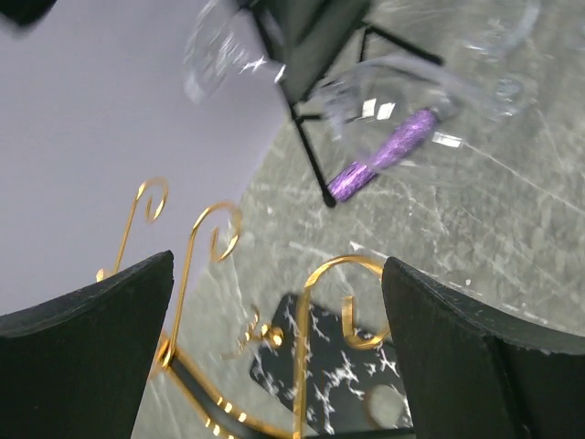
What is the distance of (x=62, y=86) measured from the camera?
0.481 m

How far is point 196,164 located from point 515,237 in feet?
1.676

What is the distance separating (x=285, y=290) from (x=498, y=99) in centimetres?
42.1

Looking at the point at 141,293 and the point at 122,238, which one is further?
the point at 122,238

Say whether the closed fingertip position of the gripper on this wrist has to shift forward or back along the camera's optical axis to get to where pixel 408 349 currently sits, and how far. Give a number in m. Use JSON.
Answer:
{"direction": "back", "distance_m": 0.033}

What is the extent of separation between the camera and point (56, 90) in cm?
47.7

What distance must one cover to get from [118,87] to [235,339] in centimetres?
43.6

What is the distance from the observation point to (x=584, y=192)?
40.0 cm

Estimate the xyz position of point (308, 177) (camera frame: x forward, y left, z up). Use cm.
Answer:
(64.4, -3.1, 7.9)

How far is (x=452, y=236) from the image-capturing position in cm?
46.4

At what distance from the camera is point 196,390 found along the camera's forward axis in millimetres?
247

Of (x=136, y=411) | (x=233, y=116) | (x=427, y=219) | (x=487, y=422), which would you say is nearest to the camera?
(x=487, y=422)

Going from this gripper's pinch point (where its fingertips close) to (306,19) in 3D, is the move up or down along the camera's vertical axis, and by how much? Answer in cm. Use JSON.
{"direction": "up", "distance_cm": 14.5}

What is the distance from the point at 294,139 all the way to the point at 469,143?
322 mm

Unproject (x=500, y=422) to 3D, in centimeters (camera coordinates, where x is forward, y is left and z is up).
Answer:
(6.8, -4.0, -3.9)

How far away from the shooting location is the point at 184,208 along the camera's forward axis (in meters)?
0.658

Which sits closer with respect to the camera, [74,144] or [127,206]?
[74,144]

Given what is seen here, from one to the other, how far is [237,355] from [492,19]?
2.201 ft

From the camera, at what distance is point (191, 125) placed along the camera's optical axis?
0.624 metres

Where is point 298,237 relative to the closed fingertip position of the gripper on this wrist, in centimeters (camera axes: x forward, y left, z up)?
(45.7, -1.8, -0.8)

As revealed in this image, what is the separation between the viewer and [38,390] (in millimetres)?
71

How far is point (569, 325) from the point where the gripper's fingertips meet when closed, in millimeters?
374

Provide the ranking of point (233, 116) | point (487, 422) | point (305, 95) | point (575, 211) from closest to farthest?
point (487, 422) < point (305, 95) < point (575, 211) < point (233, 116)

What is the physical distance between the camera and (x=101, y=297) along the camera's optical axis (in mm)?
96

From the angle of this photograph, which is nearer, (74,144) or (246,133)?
(74,144)

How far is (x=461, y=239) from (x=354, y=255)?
14.8 centimetres

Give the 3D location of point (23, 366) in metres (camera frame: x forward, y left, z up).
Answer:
(0.067, 0.051, -0.027)
